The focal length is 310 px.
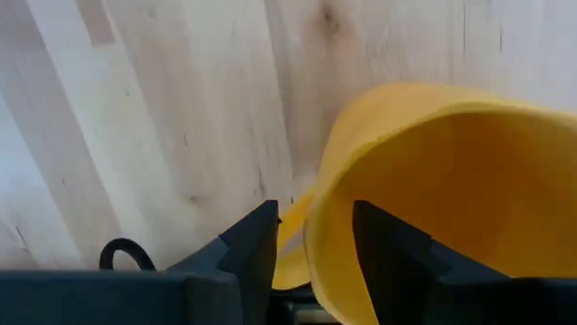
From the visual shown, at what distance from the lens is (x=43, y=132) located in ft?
0.651

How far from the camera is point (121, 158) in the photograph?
0.197m

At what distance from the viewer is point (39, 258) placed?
0.802 feet

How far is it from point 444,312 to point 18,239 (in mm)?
308

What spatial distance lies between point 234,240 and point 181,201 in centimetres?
14.1

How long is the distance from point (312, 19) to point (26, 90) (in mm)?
182

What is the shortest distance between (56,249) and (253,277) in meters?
0.245

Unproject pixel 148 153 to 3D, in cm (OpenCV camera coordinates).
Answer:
(-9.0, -0.6, 19.4)

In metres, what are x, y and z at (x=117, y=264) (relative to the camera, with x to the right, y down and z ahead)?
(-0.131, 0.078, 0.231)

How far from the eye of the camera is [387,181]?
165mm

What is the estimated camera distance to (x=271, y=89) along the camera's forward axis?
0.168 metres

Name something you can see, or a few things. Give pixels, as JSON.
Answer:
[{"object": "yellow mug", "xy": [437, 197]}]

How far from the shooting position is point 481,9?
138 mm

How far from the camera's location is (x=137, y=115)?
185 millimetres

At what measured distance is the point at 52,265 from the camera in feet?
0.806

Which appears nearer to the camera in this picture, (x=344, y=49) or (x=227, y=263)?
(x=227, y=263)

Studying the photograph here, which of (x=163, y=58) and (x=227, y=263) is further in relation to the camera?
(x=163, y=58)

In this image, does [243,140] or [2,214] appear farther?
[2,214]
